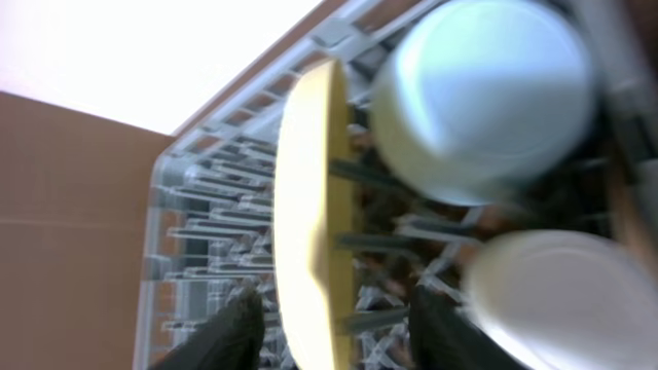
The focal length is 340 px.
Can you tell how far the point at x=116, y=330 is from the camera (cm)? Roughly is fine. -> 57 centimetres
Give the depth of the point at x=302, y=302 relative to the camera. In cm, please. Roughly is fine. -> 11 centimetres
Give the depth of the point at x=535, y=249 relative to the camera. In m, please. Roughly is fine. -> 0.13 metres
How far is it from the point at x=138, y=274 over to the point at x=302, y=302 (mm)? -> 636 millimetres
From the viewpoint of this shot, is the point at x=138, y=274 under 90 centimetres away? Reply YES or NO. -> YES
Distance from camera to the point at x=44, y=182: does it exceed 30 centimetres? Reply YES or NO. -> YES
